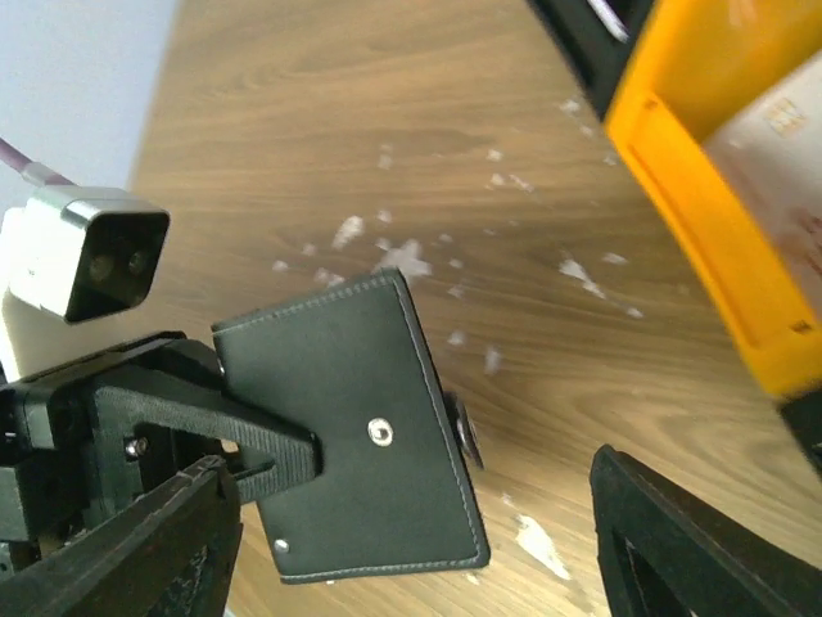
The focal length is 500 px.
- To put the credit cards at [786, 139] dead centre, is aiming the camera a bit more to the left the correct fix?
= no
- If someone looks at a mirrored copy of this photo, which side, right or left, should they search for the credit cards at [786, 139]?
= left
